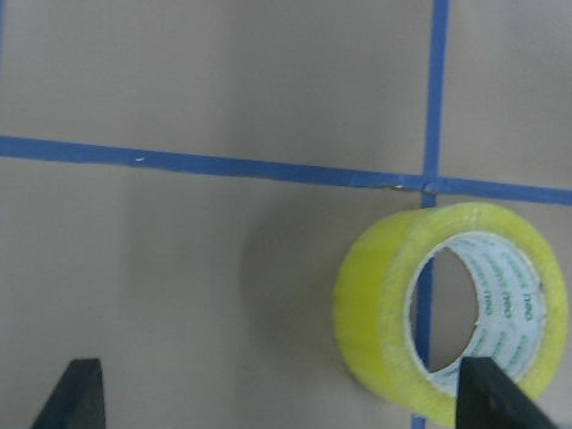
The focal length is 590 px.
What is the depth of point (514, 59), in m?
0.361
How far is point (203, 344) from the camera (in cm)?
30.3
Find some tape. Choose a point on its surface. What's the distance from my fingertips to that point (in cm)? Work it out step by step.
Where the fingertips would meet: pixel (278, 373), depth: about 15.9 cm
Tape: pixel (509, 261), depth: about 30.8 cm
Forward = object depth - fingertip depth = 30.8 - 15.9 = 14.9 cm
Right of the fingertips: about 13.2 cm
Down from the fingertips: about -2.3 cm
Straight-line distance = sqrt(forward^2 + right^2 + down^2) = sqrt(14.9^2 + 13.2^2 + (-2.3)^2) = 20.0 cm
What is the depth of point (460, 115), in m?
0.350
